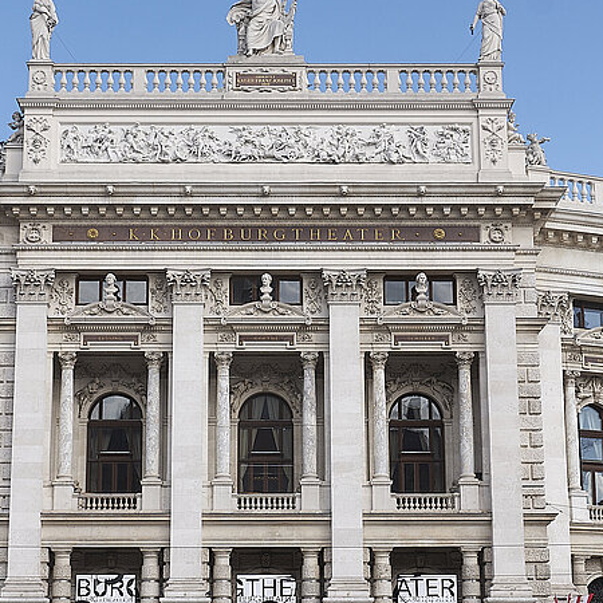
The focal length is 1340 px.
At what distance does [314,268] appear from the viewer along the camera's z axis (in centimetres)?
5092

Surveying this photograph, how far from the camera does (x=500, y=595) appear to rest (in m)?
47.6

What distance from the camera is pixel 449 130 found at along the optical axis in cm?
5244

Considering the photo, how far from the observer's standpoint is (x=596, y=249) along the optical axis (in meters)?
55.6

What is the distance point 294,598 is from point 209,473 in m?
5.58

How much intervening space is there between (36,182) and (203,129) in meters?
6.76

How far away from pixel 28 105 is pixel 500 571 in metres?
25.1

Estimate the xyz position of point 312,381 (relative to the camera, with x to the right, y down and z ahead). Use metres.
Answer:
(0.43, 3.01, 50.45)

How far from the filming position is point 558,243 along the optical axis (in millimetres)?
54838

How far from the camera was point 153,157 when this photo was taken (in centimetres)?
5160

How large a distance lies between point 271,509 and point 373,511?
3.74 meters

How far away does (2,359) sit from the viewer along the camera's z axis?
50.1 meters

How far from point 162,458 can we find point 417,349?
34.4 ft

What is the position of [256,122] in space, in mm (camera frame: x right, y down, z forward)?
(-1754, -6976, 52317)

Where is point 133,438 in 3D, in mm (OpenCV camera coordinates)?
(-6604, 5393, 52286)

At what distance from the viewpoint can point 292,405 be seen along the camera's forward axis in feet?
172

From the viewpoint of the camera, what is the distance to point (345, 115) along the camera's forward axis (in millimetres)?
52394

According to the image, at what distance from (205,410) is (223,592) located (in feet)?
21.9
